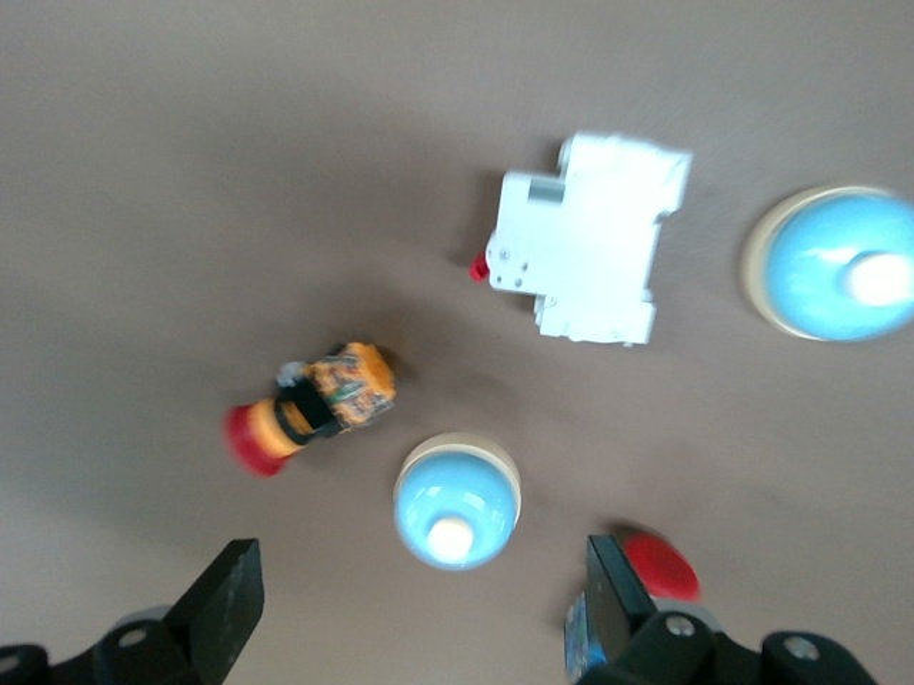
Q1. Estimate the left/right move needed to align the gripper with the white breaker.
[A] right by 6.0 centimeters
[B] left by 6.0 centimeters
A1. [A] right by 6.0 centimeters

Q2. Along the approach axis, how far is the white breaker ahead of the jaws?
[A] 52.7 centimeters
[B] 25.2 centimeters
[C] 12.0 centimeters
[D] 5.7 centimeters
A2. [D] 5.7 centimeters

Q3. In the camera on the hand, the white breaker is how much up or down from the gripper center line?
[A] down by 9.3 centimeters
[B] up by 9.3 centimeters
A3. [B] up by 9.3 centimeters

